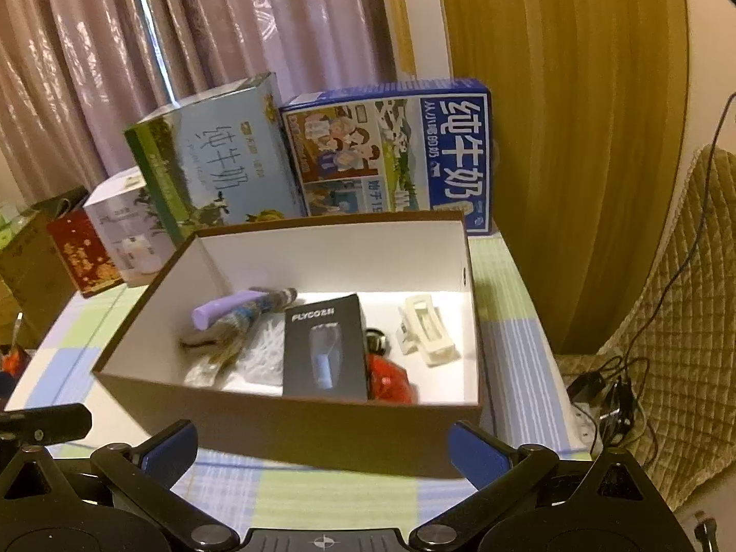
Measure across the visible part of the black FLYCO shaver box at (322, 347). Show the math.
True size ≈ 8.0 cm
Endpoints: (284, 347), (365, 347)
Size in pixels = 365 - 284 = 81 px
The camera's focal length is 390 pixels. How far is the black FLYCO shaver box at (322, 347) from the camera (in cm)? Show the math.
Distance from the camera = focal length * true size / size in pixels = 390 * 8.0 / 81 = 38.5 cm
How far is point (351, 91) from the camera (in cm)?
45.1
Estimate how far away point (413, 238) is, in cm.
41.9
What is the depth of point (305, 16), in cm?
99.3
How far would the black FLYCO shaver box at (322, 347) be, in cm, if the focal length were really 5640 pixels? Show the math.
Distance from the camera = focal length * true size / size in pixels = 5640 * 8.0 / 81 = 557.0 cm
